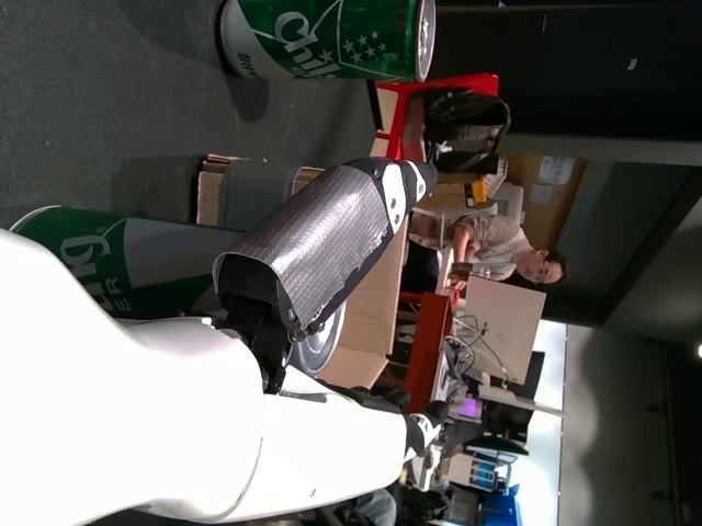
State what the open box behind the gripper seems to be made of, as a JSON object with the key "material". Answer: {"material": "cardboard"}
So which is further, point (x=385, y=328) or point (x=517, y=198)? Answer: point (x=517, y=198)
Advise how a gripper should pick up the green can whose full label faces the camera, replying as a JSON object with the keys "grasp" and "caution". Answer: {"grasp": "Close the fingers around the middle of the can's cylindrical side", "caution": "Use gentle, even force so the thin wall doesn't dent, and keep it upright in case it is full"}
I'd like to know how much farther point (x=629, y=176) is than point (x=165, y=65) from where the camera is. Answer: 3.33 m
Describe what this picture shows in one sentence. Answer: A sideways view shows a white robot gripper with dark, silver-taped fingers near green drink cans on a dark surface, with a cardboard box, a person seated at a desk and a cluttered workspace in the background.
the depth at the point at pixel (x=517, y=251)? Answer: 2.18 m
